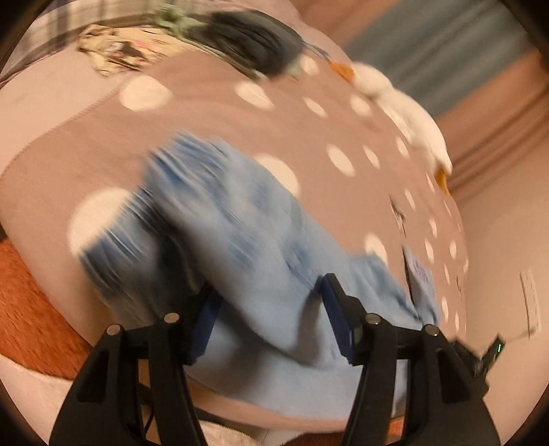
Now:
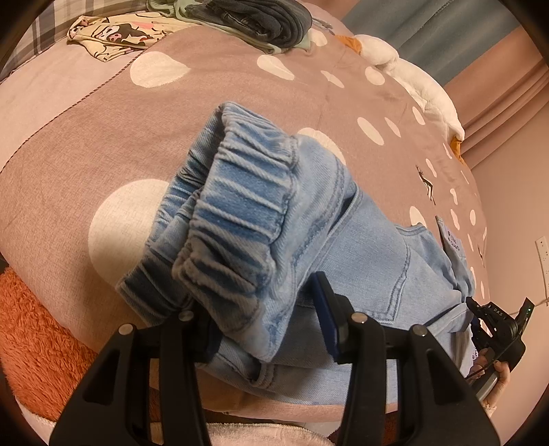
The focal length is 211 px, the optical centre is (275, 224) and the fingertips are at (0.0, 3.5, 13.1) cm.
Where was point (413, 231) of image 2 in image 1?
[363, 260]
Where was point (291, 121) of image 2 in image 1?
[250, 149]
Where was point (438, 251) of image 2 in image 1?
[390, 281]
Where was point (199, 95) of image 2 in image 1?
[172, 120]
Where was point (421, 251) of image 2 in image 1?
[370, 280]
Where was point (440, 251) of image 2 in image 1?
[393, 281]
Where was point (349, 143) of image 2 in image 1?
[311, 172]
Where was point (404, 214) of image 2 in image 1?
[360, 242]
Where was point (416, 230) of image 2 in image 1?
[366, 259]
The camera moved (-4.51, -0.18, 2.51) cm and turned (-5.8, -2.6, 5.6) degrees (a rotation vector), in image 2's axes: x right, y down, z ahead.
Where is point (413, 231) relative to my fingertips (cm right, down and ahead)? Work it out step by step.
Same point in image 1: (363, 260)
Lens distortion: too large to triangulate
Estimated depth ≈ 21.6 cm
Right of the camera ≈ 16.8 cm
Down from the camera ≈ 0.9 cm
From the fingertips = (right, down, depth) − fingertips = (16.8, 0.9, 21.6) − (0.0, 3.5, 13.1) = (16.8, -2.6, 8.5) cm
Between the fingers? no
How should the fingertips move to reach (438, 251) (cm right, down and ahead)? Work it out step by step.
Same point in image 1: (390, 281)
Lens distortion: too large to triangulate
Estimated depth ≈ 21.8 cm
Right of the camera ≈ 21.8 cm
Down from the camera ≈ 3.7 cm
From the fingertips = (right, down, depth) − fingertips = (21.8, 3.7, 21.8) − (0.0, 3.5, 13.1) = (21.8, 0.2, 8.7) cm
Between the fingers? no
